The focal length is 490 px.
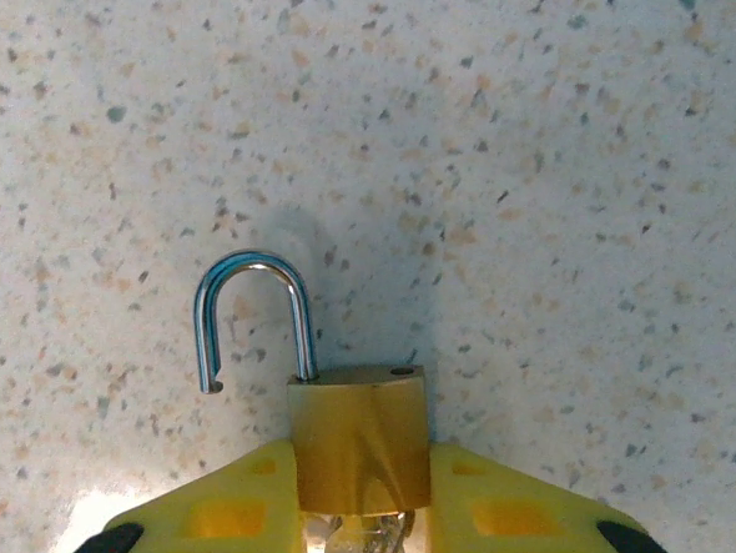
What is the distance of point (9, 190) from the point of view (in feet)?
0.31

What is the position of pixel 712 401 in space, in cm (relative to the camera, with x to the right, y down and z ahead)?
(6.7, 2.4, 9.4)

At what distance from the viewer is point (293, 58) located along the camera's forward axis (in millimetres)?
92

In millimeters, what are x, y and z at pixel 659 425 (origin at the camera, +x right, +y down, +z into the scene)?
(57, 29, 94)

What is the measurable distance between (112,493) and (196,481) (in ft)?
0.12

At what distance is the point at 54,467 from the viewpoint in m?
0.10

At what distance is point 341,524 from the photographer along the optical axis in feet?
0.28

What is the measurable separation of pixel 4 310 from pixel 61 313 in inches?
0.46

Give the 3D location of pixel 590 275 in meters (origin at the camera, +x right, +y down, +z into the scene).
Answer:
(0.042, 0.000, 0.093)

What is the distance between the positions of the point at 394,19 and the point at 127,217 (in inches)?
2.49

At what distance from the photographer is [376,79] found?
9.2cm

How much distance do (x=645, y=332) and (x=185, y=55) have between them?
0.10m

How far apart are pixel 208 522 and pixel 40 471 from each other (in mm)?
51

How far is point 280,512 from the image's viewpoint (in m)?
0.07

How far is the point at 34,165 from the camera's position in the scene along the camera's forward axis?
9.4 cm

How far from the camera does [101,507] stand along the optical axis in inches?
3.78

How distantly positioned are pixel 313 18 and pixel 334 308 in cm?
5.5

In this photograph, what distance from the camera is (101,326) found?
9.5cm
